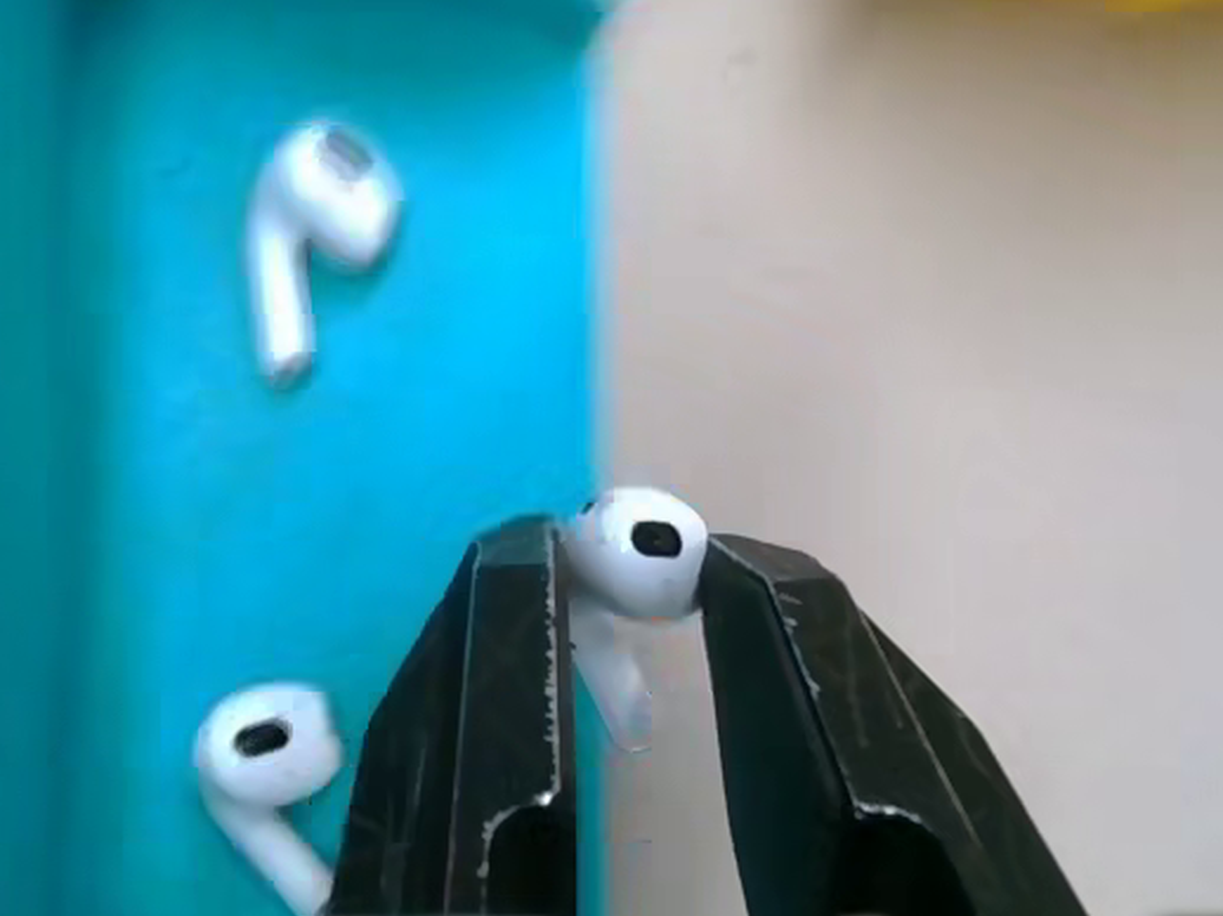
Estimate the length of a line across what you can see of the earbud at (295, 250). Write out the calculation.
True size ≈ 3.0 cm
Opposite edges: (253, 315), (367, 144)
Apparent size = √((367 - 253)² + (315 - 144)²) = 206 px
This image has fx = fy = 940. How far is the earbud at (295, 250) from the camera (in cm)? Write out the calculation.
Depth = focal length × true size / apparent size = 940 × 3.0 / 206 = 13.7 cm
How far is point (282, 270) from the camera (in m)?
0.126
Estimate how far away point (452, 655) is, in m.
0.074
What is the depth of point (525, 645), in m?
0.072
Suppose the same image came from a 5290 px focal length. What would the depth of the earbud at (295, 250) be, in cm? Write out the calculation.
Depth = focal length × true size / apparent size = 5290 × 3.0 / 206 = 77.0 cm
